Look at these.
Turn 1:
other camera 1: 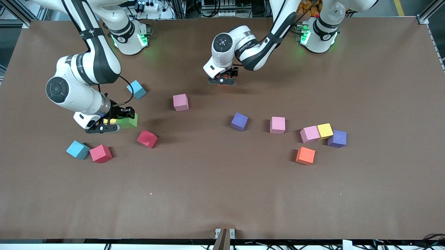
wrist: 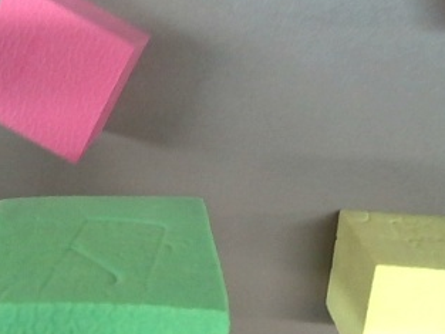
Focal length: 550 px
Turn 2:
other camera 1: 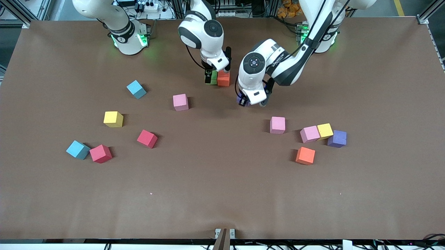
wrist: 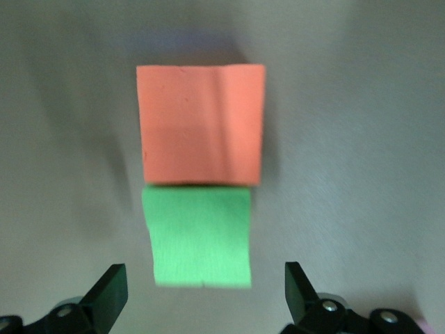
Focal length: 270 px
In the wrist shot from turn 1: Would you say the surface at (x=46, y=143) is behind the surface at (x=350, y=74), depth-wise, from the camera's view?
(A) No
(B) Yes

A

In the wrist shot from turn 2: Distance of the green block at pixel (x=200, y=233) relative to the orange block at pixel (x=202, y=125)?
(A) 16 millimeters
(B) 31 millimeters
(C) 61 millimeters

C

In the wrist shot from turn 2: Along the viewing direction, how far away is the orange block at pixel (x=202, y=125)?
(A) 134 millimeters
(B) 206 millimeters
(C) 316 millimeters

A

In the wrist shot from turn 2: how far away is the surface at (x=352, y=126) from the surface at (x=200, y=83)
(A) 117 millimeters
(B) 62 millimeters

A

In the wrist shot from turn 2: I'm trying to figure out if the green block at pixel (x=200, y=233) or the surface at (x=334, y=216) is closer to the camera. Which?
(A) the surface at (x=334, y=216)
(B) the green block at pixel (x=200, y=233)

B

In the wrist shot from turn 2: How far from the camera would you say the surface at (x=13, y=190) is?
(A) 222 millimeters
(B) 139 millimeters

A

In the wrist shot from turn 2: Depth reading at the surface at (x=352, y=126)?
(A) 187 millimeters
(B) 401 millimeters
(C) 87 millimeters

A

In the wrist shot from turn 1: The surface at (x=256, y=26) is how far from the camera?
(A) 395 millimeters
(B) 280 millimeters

B

